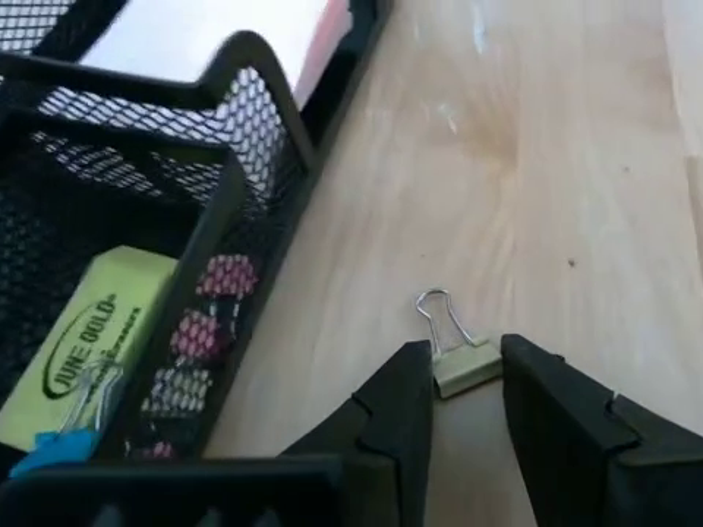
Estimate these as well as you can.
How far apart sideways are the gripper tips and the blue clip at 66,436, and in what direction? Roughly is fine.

3 inches to the left, more or less.

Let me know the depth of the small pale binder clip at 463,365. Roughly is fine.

Depth: 4 inches.

